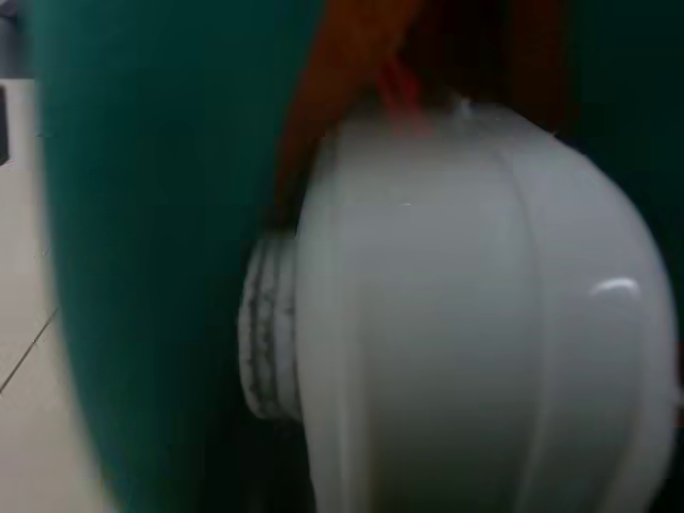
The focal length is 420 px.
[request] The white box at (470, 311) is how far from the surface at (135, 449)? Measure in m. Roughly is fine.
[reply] Around 0.05 meters.
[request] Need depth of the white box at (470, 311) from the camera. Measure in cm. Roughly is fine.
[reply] Around 5 centimeters.
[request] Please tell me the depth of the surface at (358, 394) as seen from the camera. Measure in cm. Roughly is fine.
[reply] Around 5 centimeters.
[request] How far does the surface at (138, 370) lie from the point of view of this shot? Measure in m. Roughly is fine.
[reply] Around 0.06 meters.
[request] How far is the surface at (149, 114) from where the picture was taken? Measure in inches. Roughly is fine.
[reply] Around 2 inches.
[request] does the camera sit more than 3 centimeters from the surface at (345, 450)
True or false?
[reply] True.
